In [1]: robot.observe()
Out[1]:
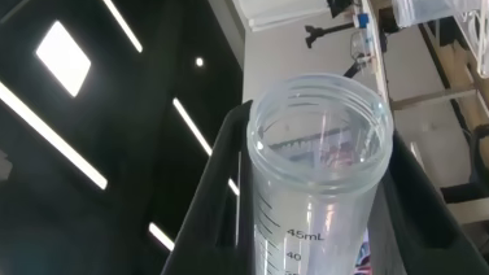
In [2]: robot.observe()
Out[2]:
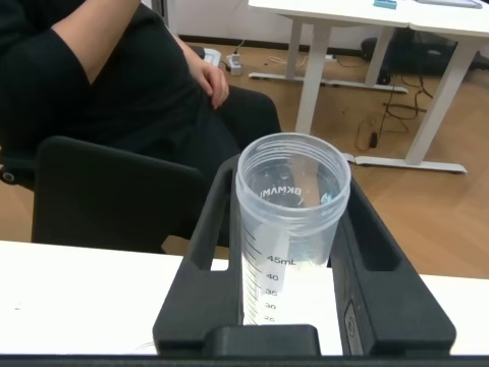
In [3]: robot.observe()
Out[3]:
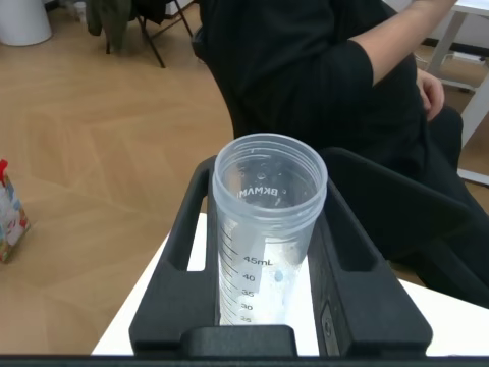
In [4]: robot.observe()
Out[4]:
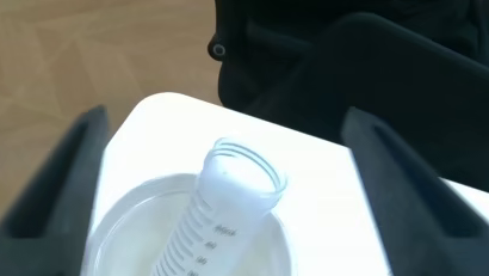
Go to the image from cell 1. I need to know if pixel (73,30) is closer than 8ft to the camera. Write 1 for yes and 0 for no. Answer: 0
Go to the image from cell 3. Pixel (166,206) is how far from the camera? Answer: About 4.2ft.
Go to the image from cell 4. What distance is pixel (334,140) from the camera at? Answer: Close to 1.7ft.
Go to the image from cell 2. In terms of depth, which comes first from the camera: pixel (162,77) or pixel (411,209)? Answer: Should be pixel (162,77).
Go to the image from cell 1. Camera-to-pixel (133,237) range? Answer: Close to 14.8ft.
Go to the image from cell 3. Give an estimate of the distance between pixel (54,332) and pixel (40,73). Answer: About 5.2ft apart.
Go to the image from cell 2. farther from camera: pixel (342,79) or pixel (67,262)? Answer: Pixel (342,79).
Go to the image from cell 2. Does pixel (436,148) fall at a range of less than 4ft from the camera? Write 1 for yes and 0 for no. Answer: 0
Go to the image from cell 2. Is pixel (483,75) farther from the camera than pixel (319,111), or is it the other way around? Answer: Looks like pixel (483,75).
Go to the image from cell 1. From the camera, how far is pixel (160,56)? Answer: I'd say 17.2ft.
